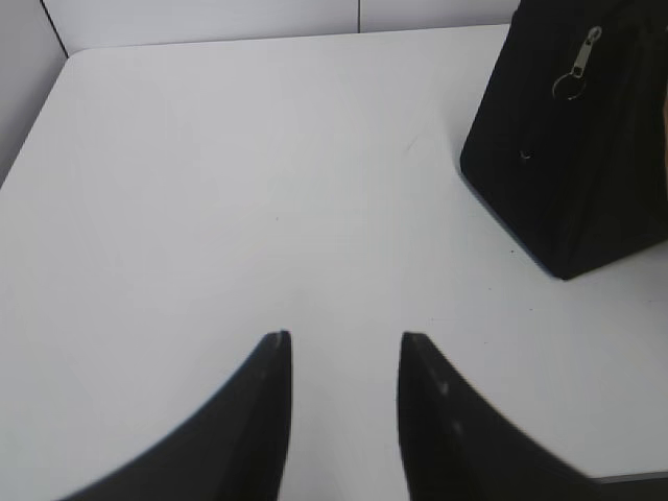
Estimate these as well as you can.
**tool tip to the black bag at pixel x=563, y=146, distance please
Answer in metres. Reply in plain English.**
Something like 0.316 m.

